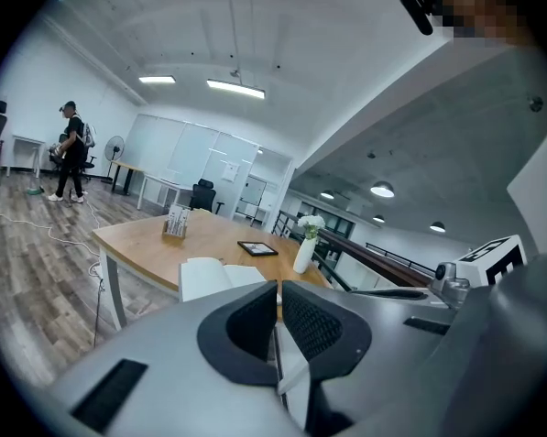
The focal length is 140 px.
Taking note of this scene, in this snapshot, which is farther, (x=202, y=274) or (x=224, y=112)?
(x=224, y=112)

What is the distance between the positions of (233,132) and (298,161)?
76.28 inches

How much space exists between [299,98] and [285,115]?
2.383 feet

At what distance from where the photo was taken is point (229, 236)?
2.802ft

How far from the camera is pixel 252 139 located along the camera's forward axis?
3.378 m

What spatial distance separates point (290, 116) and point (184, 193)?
3.229 meters

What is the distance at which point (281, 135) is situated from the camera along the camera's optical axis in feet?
10.976

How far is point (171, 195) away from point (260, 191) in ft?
8.824

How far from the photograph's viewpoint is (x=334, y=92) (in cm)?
195.2

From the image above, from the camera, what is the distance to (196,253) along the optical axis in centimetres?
51.6

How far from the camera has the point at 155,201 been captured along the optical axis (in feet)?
10.652

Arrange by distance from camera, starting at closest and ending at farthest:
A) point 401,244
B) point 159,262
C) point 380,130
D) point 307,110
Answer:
point 159,262 → point 380,130 → point 307,110 → point 401,244

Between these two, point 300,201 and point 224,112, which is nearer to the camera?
point 224,112

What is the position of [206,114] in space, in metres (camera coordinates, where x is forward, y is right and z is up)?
(3.176, -1.931, 2.962)

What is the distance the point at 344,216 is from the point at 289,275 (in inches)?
225.91

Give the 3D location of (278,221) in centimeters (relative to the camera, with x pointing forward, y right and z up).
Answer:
(376.5, 12.4, -7.5)

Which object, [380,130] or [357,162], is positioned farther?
[357,162]

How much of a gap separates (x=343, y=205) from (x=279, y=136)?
386.5 cm

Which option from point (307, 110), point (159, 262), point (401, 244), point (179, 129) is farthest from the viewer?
point (401, 244)

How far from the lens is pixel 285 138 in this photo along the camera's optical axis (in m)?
3.359

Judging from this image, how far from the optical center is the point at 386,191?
7.925 ft

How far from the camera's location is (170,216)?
21.94 inches

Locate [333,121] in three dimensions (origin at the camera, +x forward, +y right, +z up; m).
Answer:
(1.799, 0.943, 1.536)
